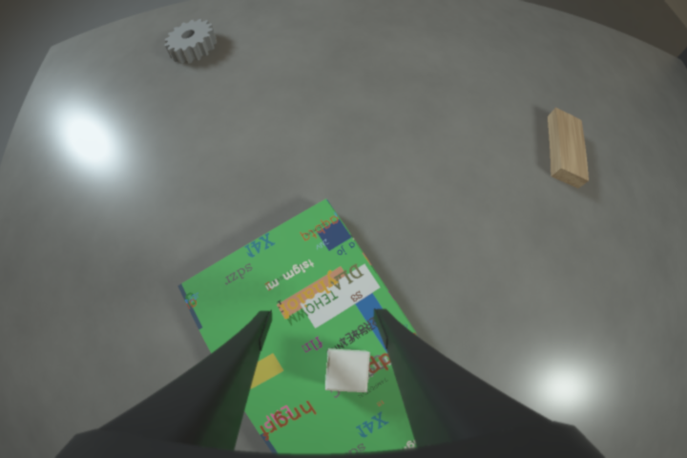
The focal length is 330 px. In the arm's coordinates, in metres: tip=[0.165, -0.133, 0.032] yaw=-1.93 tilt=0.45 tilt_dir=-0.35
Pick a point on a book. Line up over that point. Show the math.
Book: pixel (307, 322)
Spot straight below the gripper: (323, 318)
Offset right in the image ≈ -0.010 m
Offset up in the image ≈ -0.003 m
Image right, in the arm's axes = (cos(yaw), sin(yaw)) = (cos(-1.93), sin(-1.93)) = (-0.352, -0.936)
Image up, in the arm's axes = (-sin(yaw), cos(yaw)) = (0.936, -0.352)
Move = offset right × image right + offset up × image up = -0.010 × (-0.352, -0.936) + (-0.003) × (0.936, -0.352) = (0.001, 0.010) m
New position = tip + move = (0.165, -0.133) + (0.001, 0.010) = (0.166, -0.123) m
Length of the move = √(0.001² + 0.010²) = 0.010 m
Lined up already (within 0.02 m)? 0.010 < 0.02, so yes
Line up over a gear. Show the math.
Gear: pixel (192, 45)
Spot straight below the gripper: (323, 318)
Offset right in the image ≈ -0.128 m
Offset up in the image ≈ 0.256 m
Image right, in the arm's axes = (cos(yaw), sin(yaw)) = (cos(-1.93), sin(-1.93)) = (-0.352, -0.936)
Image up, in the arm's axes = (-sin(yaw), cos(yaw)) = (0.936, -0.352)
Move = offset right × image right + offset up × image up = -0.128 × (-0.352, -0.936) + 0.256 × (0.936, -0.352) = (0.285, 0.030) m
New position = tip + move = (0.165, -0.133) + (0.285, 0.030) = (0.450, -0.103) m
Length of the move = √(0.285² + 0.030²) = 0.287 m
Lined up already (within 0.02 m)? 0.287 ≥ 0.02, so no
